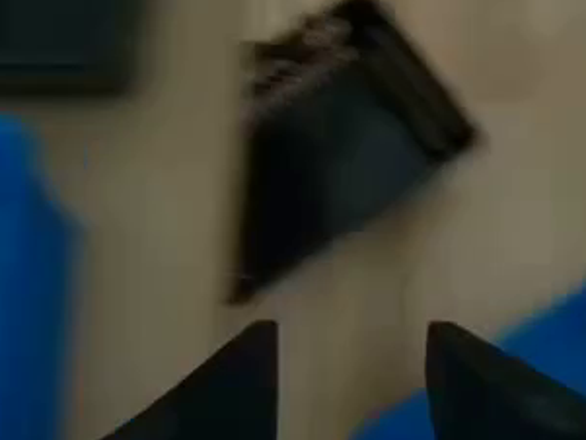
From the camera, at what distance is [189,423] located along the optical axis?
6.8 centimetres

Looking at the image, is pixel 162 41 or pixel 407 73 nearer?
pixel 162 41

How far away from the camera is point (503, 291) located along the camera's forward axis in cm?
34.3

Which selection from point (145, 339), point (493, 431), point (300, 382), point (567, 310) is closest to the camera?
point (493, 431)

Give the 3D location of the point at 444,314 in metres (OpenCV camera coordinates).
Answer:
(0.084, 0.052, 0.344)

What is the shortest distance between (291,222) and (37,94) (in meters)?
0.16

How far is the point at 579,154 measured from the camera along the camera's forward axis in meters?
0.35

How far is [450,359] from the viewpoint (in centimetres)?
9.1

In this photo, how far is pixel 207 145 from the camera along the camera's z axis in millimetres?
224

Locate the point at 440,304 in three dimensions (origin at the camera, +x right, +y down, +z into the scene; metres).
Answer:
(0.082, 0.047, 0.345)

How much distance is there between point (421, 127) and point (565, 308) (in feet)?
0.39

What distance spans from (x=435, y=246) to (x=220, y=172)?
0.17m

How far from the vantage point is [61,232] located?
0.21 meters

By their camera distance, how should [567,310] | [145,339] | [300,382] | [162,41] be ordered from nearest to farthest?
[145,339]
[162,41]
[567,310]
[300,382]

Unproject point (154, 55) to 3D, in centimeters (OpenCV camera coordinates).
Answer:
(-5.1, -6.0, 23.5)

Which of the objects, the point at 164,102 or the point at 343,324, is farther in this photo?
the point at 343,324

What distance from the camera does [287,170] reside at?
370 mm

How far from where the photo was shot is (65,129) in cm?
23.2

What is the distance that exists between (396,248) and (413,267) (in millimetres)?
15

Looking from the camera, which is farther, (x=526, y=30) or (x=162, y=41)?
(x=526, y=30)

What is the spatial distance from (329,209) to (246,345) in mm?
271

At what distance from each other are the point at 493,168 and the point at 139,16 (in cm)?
21.5

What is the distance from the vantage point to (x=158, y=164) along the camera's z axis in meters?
0.23
